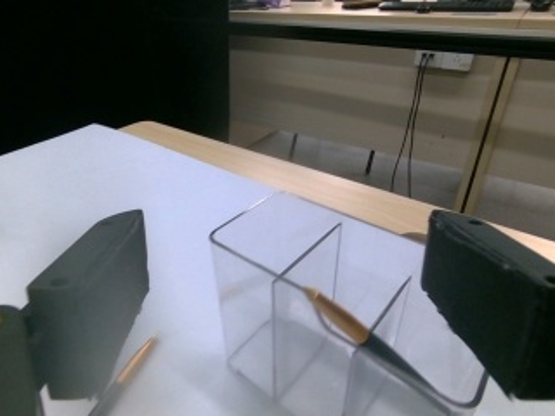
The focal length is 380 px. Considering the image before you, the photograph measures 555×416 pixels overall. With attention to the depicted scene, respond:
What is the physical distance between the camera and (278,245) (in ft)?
0.77

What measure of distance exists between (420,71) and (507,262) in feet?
4.60

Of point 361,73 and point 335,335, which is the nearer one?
point 335,335

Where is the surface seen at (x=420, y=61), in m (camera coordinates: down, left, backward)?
(-0.491, -0.476, -1.289)

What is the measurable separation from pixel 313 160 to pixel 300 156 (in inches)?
3.08

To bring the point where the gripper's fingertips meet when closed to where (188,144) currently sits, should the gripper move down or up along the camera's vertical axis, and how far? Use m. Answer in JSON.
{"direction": "up", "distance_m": 0.108}

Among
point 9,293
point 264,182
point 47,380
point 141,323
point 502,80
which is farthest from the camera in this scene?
point 502,80

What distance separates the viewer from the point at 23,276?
12.00 inches

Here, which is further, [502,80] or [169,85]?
[169,85]

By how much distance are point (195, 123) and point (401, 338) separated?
4.837 ft

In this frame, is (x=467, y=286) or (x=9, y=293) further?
(x=9, y=293)

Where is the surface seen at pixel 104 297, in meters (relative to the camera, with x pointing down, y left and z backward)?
(0.018, 0.035, -0.074)

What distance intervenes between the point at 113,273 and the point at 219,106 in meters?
1.42

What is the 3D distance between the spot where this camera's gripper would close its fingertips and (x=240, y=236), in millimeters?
96

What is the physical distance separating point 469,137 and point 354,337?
137.4 centimetres

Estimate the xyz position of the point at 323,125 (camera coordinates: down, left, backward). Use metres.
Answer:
(-0.355, -0.195, -1.639)

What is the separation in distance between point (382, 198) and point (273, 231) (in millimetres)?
254

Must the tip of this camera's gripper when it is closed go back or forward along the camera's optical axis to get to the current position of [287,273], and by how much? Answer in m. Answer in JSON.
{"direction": "forward", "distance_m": 0.062}

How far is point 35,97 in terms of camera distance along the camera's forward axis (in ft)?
4.14

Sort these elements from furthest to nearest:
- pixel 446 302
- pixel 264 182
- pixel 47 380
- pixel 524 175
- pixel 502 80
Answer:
1. pixel 524 175
2. pixel 502 80
3. pixel 264 182
4. pixel 446 302
5. pixel 47 380

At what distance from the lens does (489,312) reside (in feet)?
0.25

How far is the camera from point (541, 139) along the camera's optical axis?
4.027ft

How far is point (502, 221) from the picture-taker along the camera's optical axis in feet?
4.96

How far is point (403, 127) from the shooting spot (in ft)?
4.74

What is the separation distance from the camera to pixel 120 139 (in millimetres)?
559

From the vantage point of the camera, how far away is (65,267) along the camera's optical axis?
6.9cm

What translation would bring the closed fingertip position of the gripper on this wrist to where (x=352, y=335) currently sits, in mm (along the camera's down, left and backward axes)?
(42, -27, -32)
